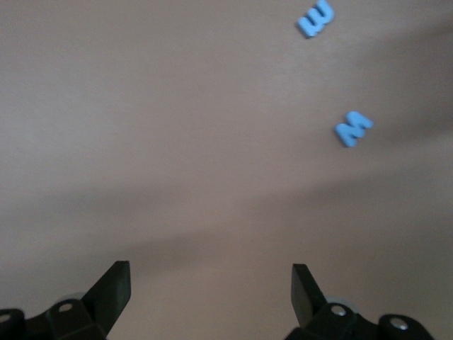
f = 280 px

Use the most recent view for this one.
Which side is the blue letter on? Right.
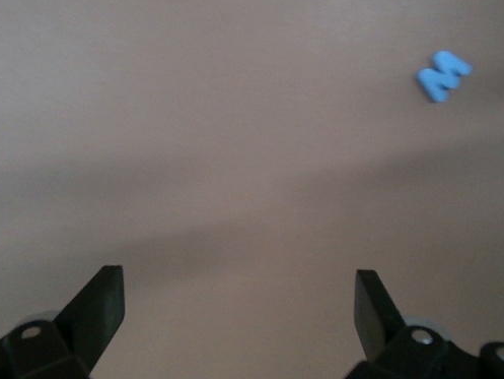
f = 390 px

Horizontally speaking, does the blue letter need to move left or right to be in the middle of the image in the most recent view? Left.
